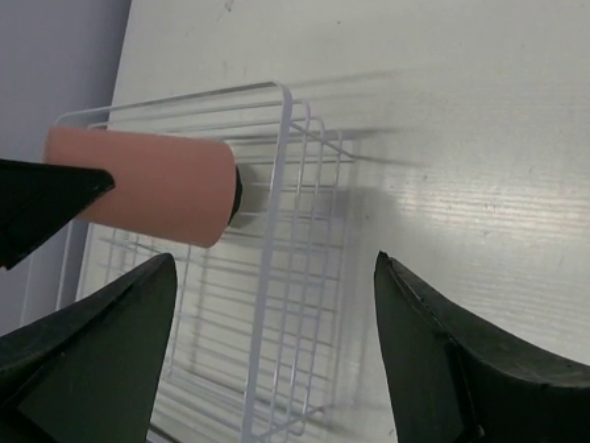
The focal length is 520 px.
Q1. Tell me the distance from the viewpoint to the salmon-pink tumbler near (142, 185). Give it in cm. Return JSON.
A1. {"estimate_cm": 35.7}

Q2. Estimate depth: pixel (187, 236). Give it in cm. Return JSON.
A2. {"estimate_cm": 38.9}

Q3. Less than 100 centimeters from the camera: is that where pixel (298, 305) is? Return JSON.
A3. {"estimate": true}

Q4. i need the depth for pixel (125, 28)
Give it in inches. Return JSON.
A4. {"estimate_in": 33.4}

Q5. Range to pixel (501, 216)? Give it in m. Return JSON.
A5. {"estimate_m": 0.388}

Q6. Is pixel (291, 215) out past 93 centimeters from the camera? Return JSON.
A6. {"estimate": false}

